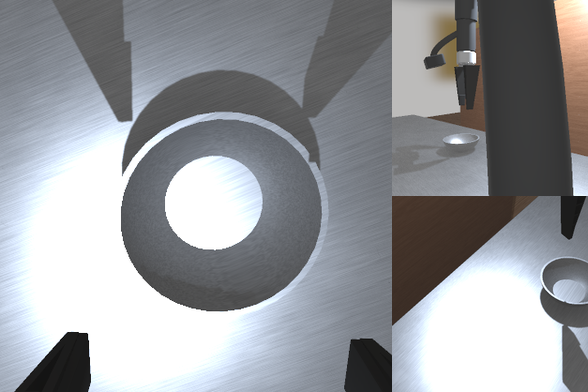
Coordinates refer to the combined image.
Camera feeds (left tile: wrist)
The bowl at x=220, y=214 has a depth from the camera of two hundred nineteen millimetres.
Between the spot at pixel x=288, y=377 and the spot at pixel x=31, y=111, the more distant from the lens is the spot at pixel x=288, y=377.
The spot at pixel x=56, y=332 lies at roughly two hundred thirty-four millimetres from the camera.
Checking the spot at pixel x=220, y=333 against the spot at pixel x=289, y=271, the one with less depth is the spot at pixel x=289, y=271.
